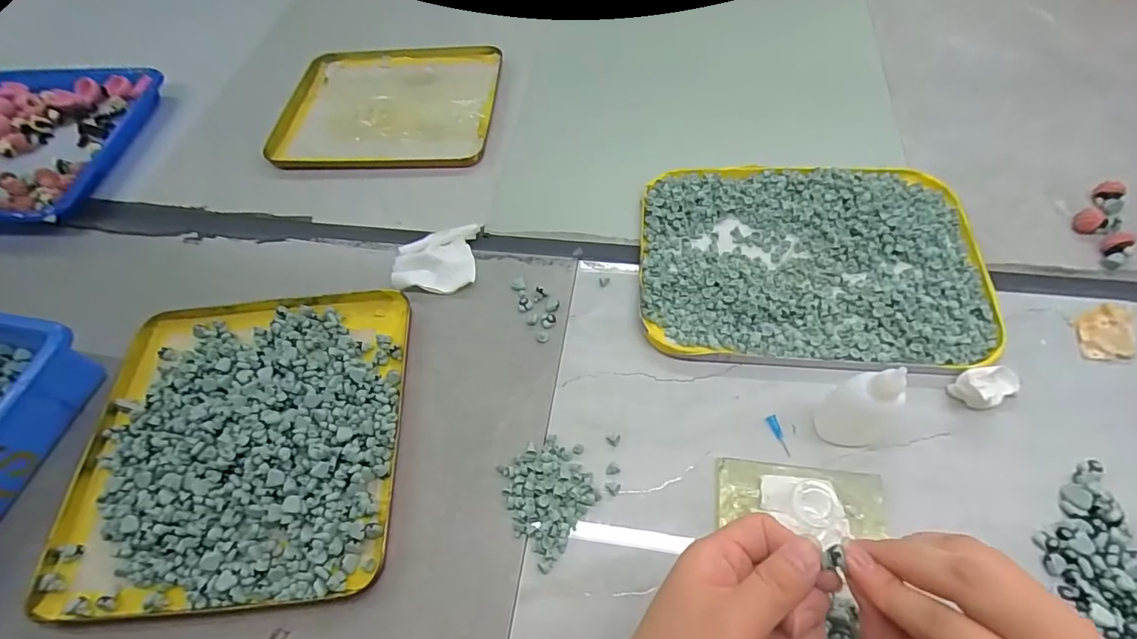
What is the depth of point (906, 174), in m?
0.425
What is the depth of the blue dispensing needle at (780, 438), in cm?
36.8
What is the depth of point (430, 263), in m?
0.465
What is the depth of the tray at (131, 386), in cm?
38.8
